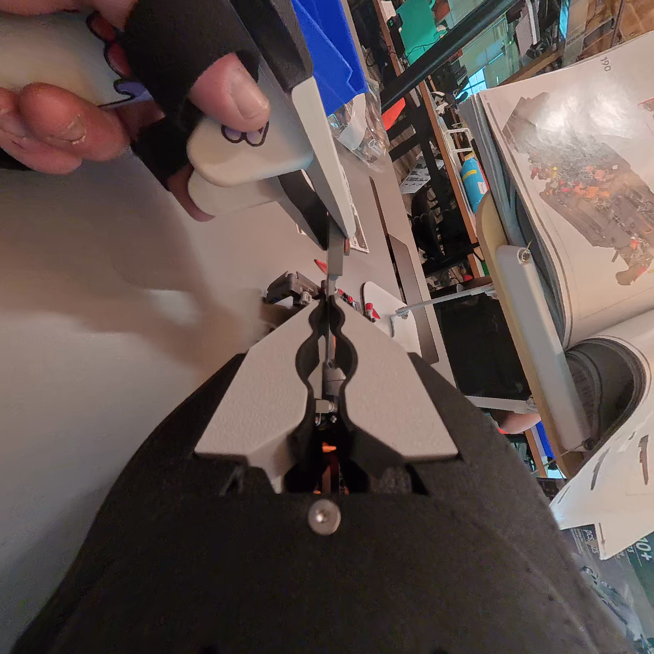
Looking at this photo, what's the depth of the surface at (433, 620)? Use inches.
Roughly 1.5 in.
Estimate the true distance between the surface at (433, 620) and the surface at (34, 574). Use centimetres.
Approximately 15.1 cm.
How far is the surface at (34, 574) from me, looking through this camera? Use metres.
0.104 m or so.
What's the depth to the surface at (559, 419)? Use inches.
About 10.7 in from the camera.
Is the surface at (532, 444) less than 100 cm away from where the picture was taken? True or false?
False
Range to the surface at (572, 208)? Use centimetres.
The camera is 24.4 cm from the surface at (572, 208).
